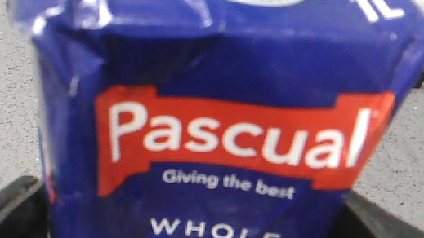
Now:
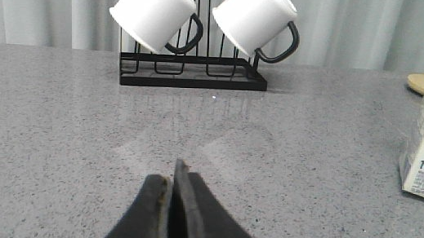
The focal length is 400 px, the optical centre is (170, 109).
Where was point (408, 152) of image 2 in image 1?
out of view
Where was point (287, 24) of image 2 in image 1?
out of view
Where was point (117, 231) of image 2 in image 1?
on the gripper
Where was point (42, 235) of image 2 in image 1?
out of view
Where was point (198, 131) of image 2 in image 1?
hidden
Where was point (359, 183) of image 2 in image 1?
out of view
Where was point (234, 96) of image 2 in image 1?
hidden
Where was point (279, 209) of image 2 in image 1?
out of view
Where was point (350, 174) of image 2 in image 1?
out of view
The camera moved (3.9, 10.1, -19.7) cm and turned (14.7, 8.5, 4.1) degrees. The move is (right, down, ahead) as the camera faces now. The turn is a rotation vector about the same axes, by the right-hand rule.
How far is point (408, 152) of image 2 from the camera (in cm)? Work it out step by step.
In image 1: out of view, so can't triangulate
Depth by eye: about 39.5 cm
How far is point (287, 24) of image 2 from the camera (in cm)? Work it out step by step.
In image 1: out of view, so can't triangulate
Depth by eye: about 56.2 cm
